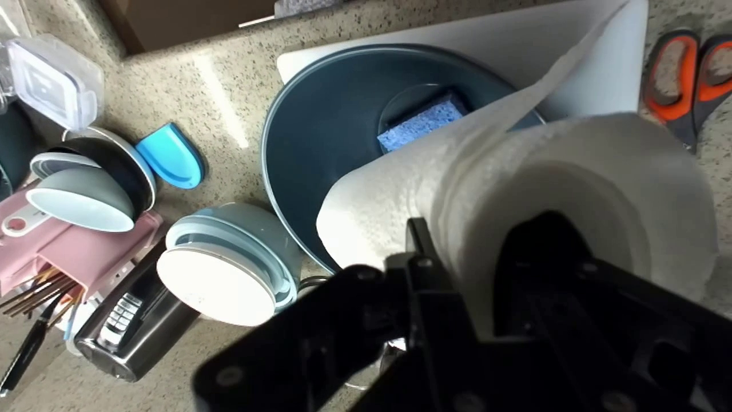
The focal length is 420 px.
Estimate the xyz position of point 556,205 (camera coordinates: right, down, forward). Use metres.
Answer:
(0.069, 0.000, 0.153)

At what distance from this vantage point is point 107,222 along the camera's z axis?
0.691 m

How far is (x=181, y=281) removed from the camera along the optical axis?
60.3 centimetres

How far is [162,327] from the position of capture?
2.311 feet

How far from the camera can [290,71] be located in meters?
0.488

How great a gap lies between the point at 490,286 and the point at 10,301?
2.623 feet

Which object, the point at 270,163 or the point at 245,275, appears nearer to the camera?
the point at 270,163

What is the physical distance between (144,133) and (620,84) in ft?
2.127

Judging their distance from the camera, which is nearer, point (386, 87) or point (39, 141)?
point (386, 87)

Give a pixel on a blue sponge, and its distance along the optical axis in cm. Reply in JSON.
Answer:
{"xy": [423, 122], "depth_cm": 43.7}

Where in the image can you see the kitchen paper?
[377, 199]

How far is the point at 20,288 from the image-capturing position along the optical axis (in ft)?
2.305

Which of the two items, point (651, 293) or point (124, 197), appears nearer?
point (651, 293)

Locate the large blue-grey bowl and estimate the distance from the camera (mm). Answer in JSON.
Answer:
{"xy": [309, 148], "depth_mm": 436}

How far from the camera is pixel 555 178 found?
0.152 meters

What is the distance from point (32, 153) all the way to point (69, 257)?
213 millimetres

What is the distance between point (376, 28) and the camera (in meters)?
0.427

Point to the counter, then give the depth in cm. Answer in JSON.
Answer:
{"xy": [171, 91], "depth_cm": 58.8}

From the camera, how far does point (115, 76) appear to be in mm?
613

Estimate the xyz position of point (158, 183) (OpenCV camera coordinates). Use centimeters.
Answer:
(-37.0, -4.0, 73.8)

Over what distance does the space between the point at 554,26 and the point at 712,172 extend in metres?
0.208
